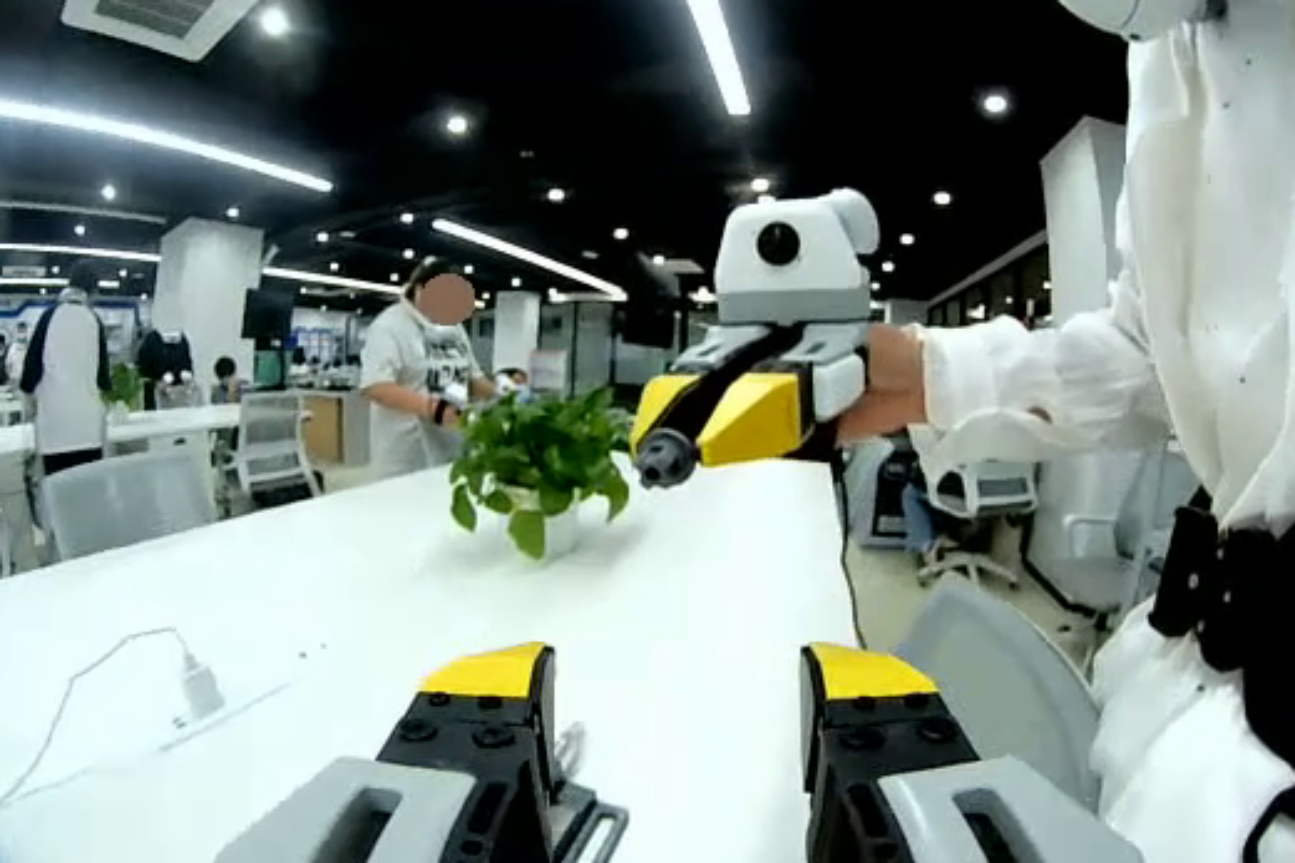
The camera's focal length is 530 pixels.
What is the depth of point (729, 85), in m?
2.212
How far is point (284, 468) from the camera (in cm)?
252.4
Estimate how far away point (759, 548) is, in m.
0.978
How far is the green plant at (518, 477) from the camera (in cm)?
89.3
